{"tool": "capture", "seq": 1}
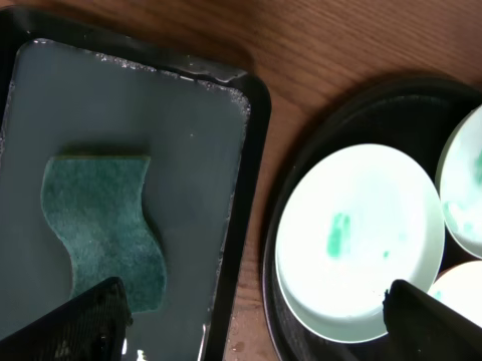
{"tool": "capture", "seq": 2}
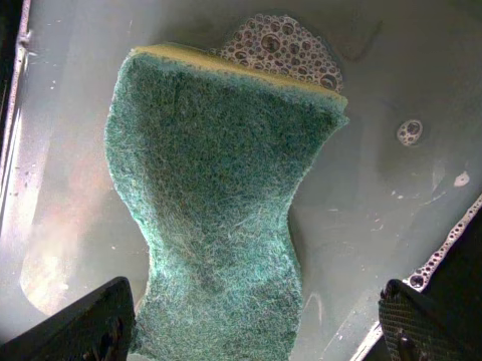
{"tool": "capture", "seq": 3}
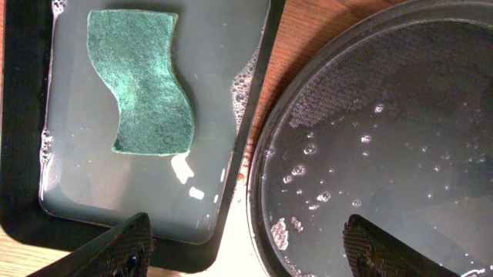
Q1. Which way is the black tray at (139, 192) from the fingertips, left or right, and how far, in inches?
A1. Probably 4.2 in left.

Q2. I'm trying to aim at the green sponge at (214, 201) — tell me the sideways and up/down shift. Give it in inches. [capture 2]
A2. About 0.4 in left and 1.1 in up.

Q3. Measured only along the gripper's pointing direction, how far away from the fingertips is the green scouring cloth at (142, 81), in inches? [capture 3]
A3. The green scouring cloth at (142, 81) is 5.0 in ahead.

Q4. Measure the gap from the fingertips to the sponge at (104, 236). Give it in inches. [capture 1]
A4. About 6.8 in.

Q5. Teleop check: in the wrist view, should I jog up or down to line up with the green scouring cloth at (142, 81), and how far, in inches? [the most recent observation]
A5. Approximately 1.0 in up.

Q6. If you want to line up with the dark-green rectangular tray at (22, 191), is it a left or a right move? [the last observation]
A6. I'd say left.

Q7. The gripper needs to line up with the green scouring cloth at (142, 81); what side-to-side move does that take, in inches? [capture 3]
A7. Probably 3.3 in left.

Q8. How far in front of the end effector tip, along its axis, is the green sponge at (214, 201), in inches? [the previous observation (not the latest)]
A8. It's 0.3 in.

